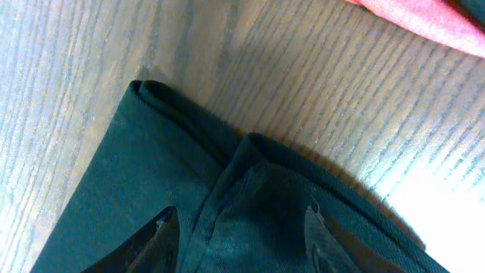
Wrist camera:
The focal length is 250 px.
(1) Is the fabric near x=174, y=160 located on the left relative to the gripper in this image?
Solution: Yes
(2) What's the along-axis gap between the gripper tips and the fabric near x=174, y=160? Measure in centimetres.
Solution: 4.5cm
